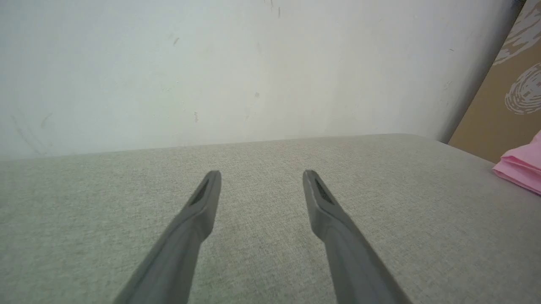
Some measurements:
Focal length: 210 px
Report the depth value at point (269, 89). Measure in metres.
0.447 m

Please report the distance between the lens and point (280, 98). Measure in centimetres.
46.9 cm

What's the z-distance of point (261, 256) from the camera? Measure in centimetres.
13.2 cm

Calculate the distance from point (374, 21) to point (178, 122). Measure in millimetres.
493 mm

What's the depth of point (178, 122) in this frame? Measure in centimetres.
40.0 cm

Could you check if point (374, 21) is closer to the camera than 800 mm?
yes

